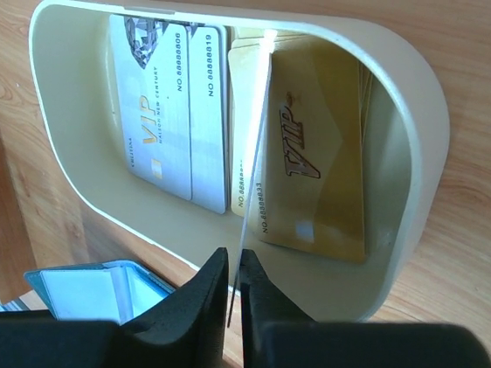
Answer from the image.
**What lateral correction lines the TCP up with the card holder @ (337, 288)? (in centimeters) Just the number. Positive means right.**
4.1

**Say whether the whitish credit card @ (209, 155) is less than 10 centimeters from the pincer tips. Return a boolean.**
True

